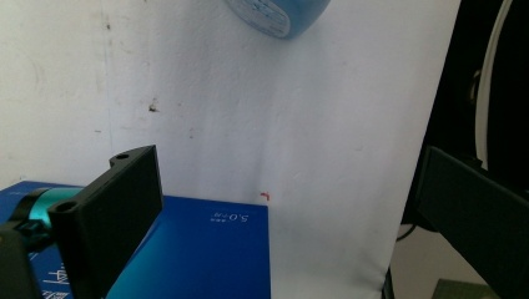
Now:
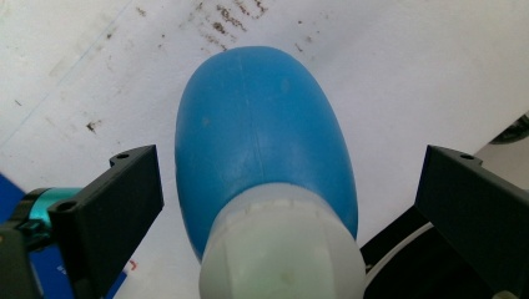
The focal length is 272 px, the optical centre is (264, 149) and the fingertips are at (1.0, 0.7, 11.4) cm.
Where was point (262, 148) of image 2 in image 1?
out of view
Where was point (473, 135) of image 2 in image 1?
out of view
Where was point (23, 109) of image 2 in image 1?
[103, 133]
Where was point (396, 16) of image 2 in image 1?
out of view
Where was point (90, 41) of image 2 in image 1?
[101, 43]
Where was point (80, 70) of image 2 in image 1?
[112, 71]
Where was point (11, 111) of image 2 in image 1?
[98, 140]
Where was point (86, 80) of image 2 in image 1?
[122, 75]
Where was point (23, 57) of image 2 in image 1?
[75, 95]
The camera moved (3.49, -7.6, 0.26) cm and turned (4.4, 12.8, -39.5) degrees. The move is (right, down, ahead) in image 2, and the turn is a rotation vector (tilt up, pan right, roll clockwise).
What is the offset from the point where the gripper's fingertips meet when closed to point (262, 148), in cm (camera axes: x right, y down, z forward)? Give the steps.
Same point in image 1: out of view, so can't triangulate
Depth by eye ≈ 8.5 cm
Right of the camera = (x - centre x) * depth / focal length = (262 - 264) * 8.5 / 272 = -0.1 cm
Down from the camera = (y - centre y) * depth / focal length = (148 - 149) * 8.5 / 272 = 0.0 cm
From the fingertips = (right, down, depth) - fingertips = (-0.1, 0.0, 8.5) - (1.0, 0.7, 11.4) = (-1.1, -0.7, -2.9) cm
Between the fingers? maybe
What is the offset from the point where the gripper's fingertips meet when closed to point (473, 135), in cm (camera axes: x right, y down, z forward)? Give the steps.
Same point in image 1: out of view, so can't triangulate
Depth by eye ≈ 24.8 cm
Right of the camera ≈ 19.3 cm
Down from the camera ≈ -1.3 cm
From the fingertips = (right, down, depth) - fingertips = (19.3, -1.3, 24.8) - (1.0, 0.7, 11.4) = (18.3, -2.0, 13.4) cm
Between the fingers? no
